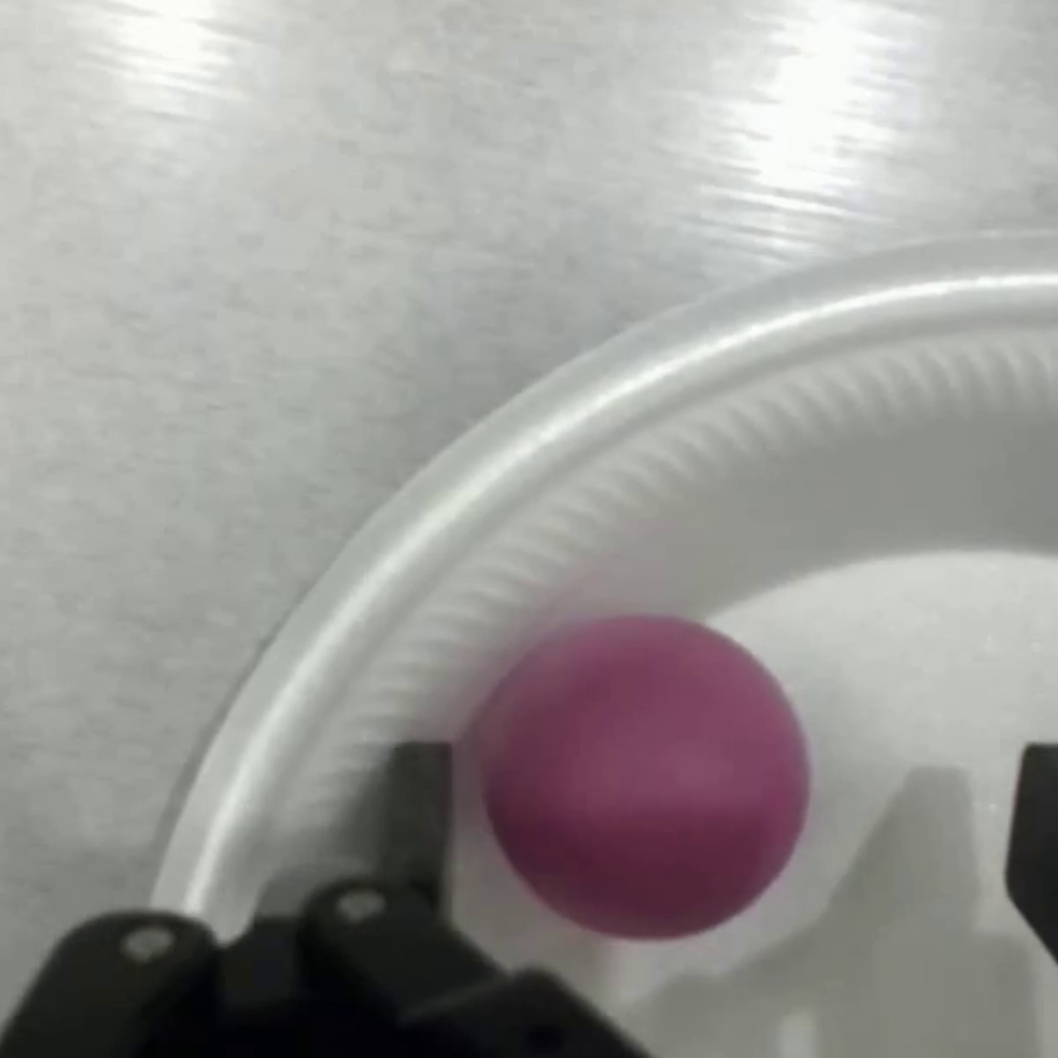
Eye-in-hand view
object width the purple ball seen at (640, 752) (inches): 1.5
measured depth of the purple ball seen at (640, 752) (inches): 5.8
